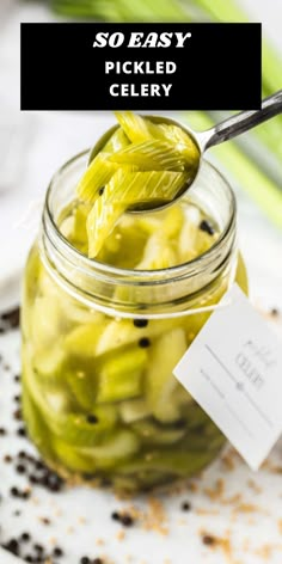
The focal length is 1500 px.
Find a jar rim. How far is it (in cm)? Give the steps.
Pixel: (139, 273)
Edges: (43, 222), (220, 246)
Size in the image = √((220 - 43)² + (246 - 222)²) = 179 px
Actual size ≈ 6.4 cm
Depth = focal length × actual size / size in the image = 1500 × 6.4 / 179 = 53.6 cm
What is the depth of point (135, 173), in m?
0.536
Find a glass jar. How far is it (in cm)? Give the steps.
Pixel: (120, 349)
Edges: (86, 153), (105, 483)
Size in the image = √((105 - 86)² + (483 - 153)²) = 331 px
Actual size ≈ 12.5 cm
Depth = focal length × actual size / size in the image = 1500 × 12.5 / 331 = 56.6 cm
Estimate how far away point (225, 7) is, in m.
0.778
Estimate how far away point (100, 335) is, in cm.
55.8
